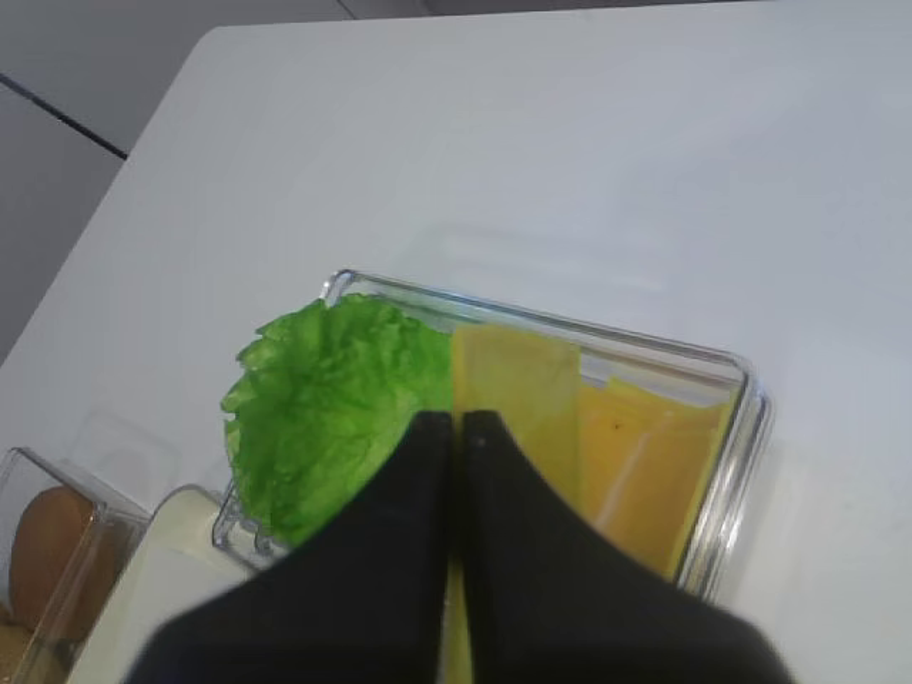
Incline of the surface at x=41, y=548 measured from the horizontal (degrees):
10°
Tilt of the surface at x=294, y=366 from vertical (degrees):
9°
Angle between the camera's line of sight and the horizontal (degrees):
49°
